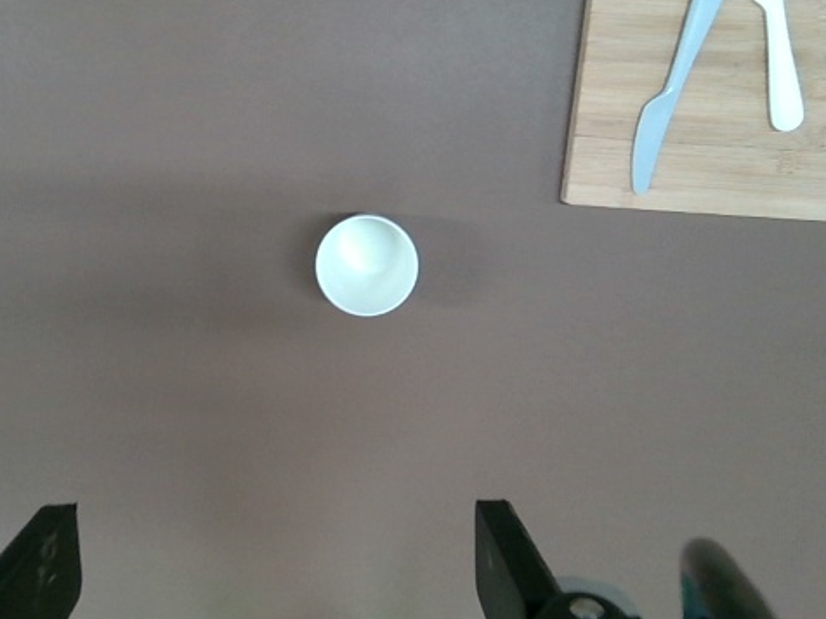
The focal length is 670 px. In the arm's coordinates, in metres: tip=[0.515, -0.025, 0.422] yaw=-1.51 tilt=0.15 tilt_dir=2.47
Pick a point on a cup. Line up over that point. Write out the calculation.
Cup: pixel (365, 266)
Spot straight below the gripper: (351, 232)
Offset right in the picture ≈ 0.012 m
Offset up in the picture ≈ -0.025 m
Picture right, in the arm's axes = (cos(yaw), sin(yaw)) = (cos(-1.51), sin(-1.51)) = (0.061, -0.998)
Picture up, in the arm's axes = (-sin(yaw), cos(yaw)) = (0.998, 0.061)
Move = offset right × picture right + offset up × picture up = 0.012 × (0.061, -0.998) + (-0.025) × (0.998, 0.061) = (-0.024, -0.014) m
Target = tip + move = (0.515, -0.025) + (-0.024, -0.014) = (0.491, -0.039) m
Distance to move = √((-0.024)² + (-0.014)²) = 0.028 m
Lined up before moving (within 0.02 m)? 0.028 ≥ 0.02, so no
